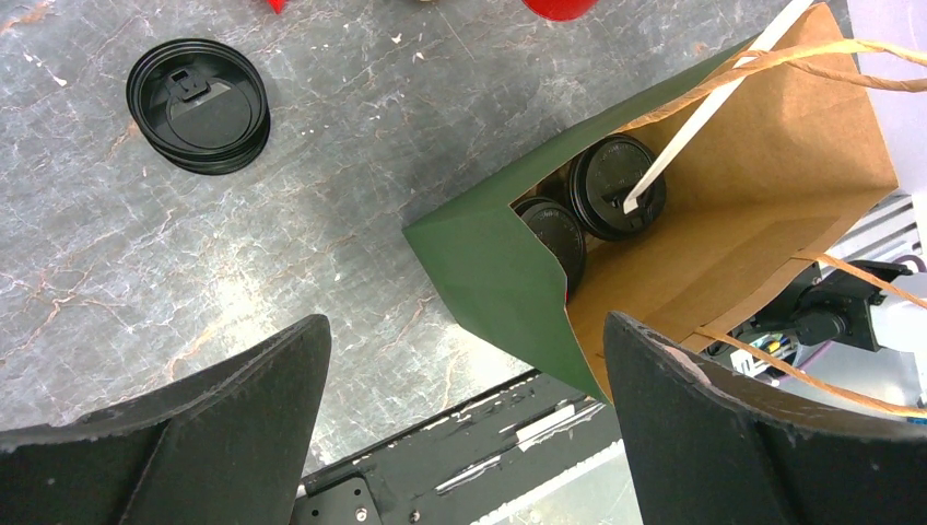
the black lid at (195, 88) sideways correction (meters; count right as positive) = -0.204
